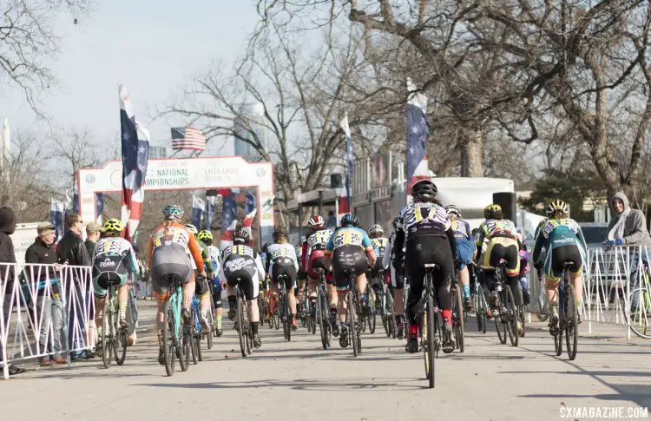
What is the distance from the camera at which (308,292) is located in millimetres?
19625

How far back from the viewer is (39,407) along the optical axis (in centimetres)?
948

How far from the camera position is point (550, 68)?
75.8ft

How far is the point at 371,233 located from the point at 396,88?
9603mm

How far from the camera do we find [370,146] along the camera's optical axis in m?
51.4

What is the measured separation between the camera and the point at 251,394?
9891 millimetres

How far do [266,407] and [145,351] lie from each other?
7937 mm

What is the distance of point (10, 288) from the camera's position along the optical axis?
12781 mm

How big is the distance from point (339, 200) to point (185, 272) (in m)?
18.8

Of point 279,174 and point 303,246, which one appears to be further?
point 279,174

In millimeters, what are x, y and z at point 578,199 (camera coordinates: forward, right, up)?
(55969, 11915, 531)

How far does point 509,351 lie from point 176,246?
4.07 meters

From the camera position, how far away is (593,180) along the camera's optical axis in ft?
176

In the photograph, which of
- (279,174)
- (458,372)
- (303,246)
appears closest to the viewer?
(458,372)

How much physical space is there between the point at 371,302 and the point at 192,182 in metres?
24.1

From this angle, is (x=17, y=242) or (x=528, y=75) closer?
(x=528, y=75)

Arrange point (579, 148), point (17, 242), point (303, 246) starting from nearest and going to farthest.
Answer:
1. point (303, 246)
2. point (579, 148)
3. point (17, 242)

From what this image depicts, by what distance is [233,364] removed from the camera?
1341cm

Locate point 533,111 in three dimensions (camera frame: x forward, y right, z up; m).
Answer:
(23.31, 4.08, 1.94)

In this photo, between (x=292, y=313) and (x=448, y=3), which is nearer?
(x=292, y=313)

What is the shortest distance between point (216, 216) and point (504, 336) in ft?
202

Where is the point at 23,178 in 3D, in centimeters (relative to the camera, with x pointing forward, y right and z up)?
(6606, -1677, 179)

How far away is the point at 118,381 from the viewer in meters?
11.7
